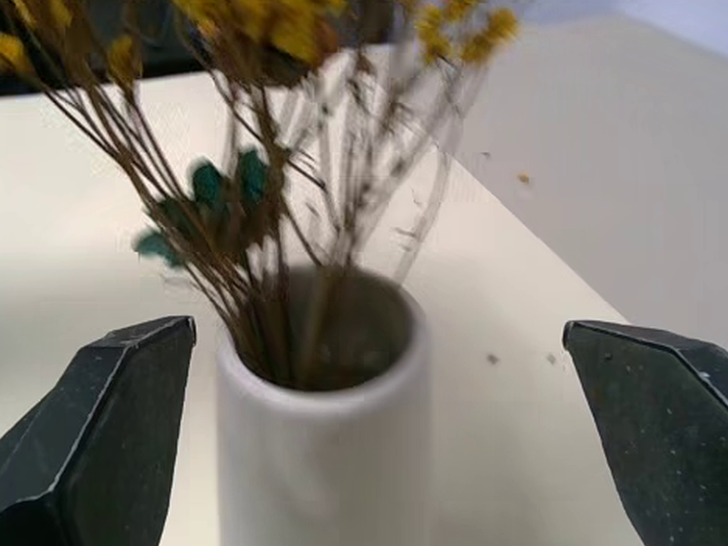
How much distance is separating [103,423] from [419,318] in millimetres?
113

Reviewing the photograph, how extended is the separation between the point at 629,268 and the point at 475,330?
0.127 metres

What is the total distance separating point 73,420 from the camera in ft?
0.206

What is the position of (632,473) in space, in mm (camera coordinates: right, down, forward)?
(37, 28, 86)

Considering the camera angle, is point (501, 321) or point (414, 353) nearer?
point (414, 353)

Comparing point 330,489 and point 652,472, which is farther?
point 330,489

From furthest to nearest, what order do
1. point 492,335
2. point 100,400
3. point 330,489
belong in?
point 492,335 → point 330,489 → point 100,400

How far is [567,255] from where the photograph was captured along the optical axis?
1.365ft

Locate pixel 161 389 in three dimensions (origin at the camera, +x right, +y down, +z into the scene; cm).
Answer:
(-2.8, 1.6, 8.3)

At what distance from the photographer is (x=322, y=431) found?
14.9 centimetres

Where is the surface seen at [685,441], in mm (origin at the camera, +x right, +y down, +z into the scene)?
(38, 20, 75)

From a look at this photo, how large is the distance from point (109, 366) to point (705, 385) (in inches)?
2.71

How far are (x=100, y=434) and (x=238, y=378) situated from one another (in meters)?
0.092

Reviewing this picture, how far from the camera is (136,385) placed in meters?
0.073

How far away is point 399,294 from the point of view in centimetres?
17.1

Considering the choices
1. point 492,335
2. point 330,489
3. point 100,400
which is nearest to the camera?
point 100,400

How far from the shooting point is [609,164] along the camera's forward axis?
0.515 meters

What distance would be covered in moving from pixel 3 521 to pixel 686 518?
0.246 ft

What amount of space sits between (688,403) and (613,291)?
0.335 m

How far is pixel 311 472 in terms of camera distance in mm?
155

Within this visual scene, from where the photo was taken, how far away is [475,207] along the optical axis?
1.490 feet

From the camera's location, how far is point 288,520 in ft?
0.540
